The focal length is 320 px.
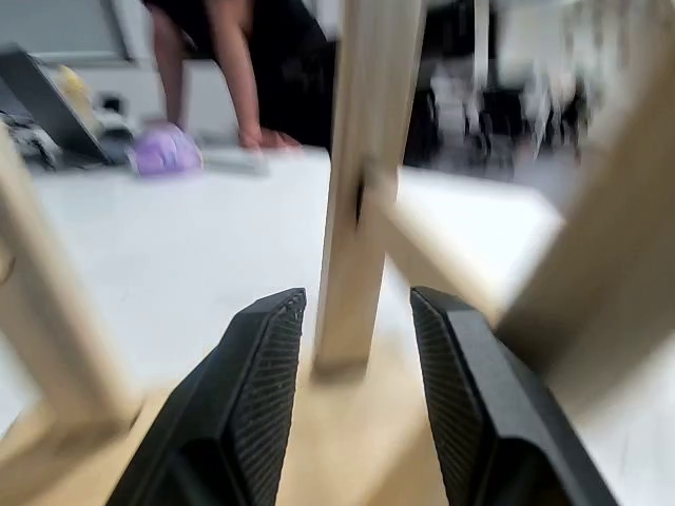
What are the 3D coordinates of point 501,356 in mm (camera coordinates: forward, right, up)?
(63, 30, -16)

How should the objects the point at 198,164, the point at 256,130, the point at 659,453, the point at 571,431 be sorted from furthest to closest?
the point at 256,130, the point at 198,164, the point at 659,453, the point at 571,431

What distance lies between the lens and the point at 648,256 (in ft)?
0.209

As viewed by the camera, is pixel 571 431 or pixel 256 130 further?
pixel 256 130

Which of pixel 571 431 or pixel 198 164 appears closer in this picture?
pixel 571 431

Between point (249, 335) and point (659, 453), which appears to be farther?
point (659, 453)

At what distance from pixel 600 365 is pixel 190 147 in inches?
30.08

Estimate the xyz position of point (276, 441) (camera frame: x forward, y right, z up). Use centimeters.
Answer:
(7.2, -1.6, -3.7)

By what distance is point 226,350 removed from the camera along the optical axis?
66mm

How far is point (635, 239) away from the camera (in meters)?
0.065

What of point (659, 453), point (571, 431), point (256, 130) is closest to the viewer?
point (571, 431)

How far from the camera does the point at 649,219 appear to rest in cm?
6.3

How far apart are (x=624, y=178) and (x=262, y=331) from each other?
8.2cm

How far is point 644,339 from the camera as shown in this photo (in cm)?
6.9

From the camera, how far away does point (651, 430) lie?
0.632 ft

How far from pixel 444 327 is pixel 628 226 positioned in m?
0.042

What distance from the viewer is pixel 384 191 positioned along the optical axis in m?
0.157

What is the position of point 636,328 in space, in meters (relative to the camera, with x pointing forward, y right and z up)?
(0.069, 0.062, -0.012)

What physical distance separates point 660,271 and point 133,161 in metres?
0.782

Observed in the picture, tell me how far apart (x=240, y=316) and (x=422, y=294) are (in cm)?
4.7

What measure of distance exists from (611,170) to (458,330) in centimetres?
4.6

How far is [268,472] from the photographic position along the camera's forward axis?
0.068 metres

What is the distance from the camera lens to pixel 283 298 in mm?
86
